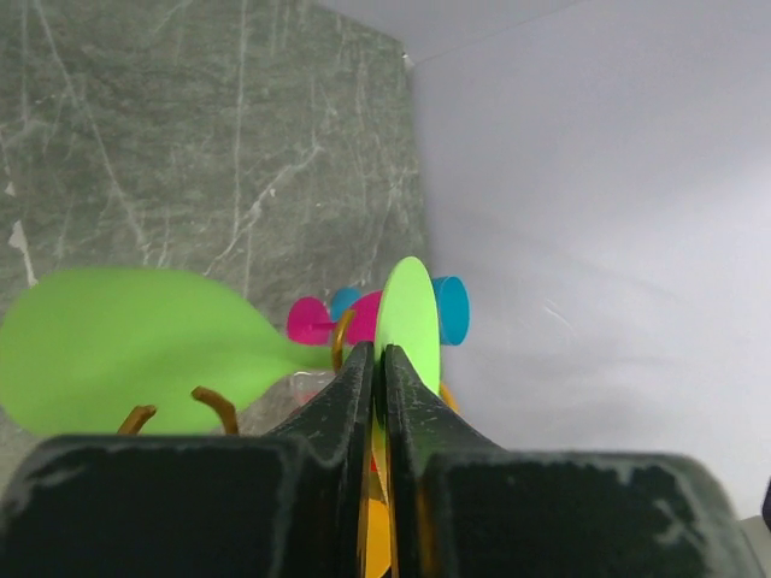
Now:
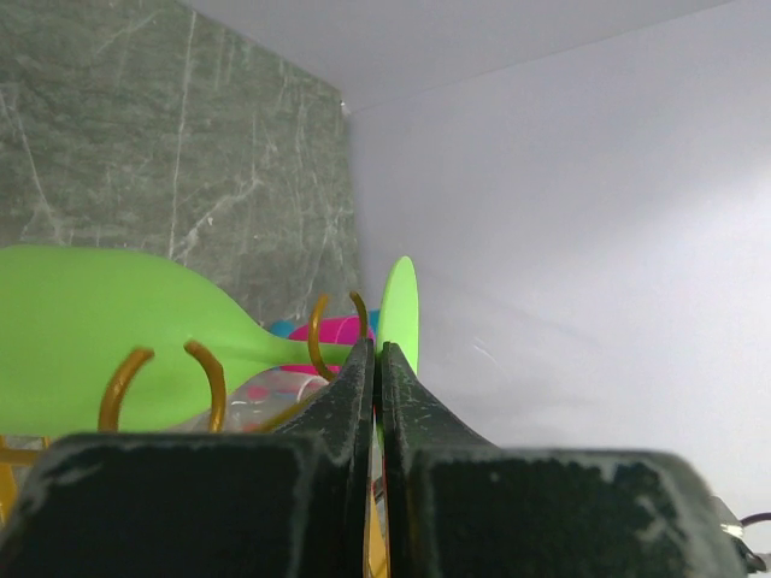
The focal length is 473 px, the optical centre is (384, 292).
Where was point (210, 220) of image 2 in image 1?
[272, 192]
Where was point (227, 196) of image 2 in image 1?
[288, 166]
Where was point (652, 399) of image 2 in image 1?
[747, 369]
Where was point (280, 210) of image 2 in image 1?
[342, 175]
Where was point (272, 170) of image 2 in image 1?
[333, 135]
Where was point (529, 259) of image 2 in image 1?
[608, 217]
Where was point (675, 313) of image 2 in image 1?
out of view
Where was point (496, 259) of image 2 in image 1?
[571, 217]
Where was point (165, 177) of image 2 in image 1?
[227, 152]
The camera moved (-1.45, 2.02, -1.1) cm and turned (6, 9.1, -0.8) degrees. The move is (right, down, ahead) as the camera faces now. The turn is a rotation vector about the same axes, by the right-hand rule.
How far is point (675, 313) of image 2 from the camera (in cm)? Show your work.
In image 1: out of view, so can't triangulate
Estimated depth ≈ 67.8 cm
